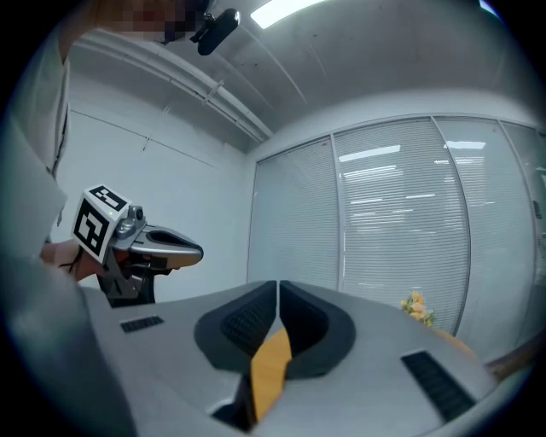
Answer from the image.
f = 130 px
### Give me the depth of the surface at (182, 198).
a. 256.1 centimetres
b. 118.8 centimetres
b

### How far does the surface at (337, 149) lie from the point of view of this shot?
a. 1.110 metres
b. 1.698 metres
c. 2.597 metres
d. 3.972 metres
a

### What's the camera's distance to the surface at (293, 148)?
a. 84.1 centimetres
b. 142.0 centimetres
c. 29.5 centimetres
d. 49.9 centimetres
b

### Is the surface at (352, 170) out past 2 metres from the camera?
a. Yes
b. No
b

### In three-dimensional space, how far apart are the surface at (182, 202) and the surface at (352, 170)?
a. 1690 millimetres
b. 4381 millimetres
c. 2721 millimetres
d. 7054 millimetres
a

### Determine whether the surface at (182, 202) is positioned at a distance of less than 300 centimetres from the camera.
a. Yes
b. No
a

